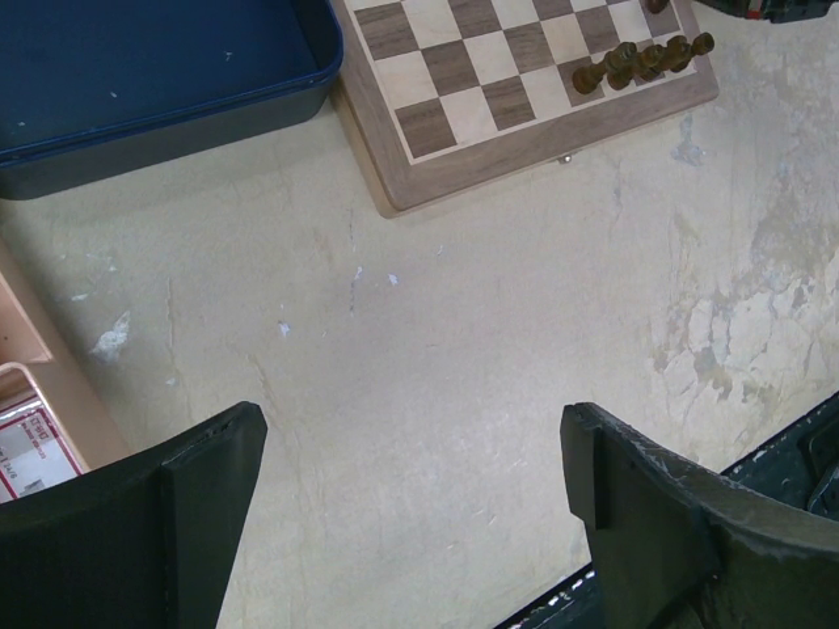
The distance separating the blue tray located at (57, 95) from the fingertips is 267mm.
Measured left/right from the fingertips, the board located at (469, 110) sits 21mm right.
Counting only the direction the gripper points, the board is ahead of the jaw tips by 245mm.
